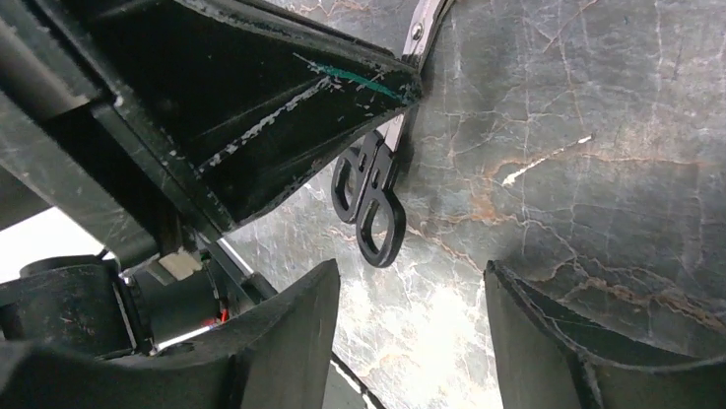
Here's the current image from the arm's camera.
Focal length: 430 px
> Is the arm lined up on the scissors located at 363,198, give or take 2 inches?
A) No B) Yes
B
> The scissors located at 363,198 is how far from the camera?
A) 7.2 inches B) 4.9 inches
A
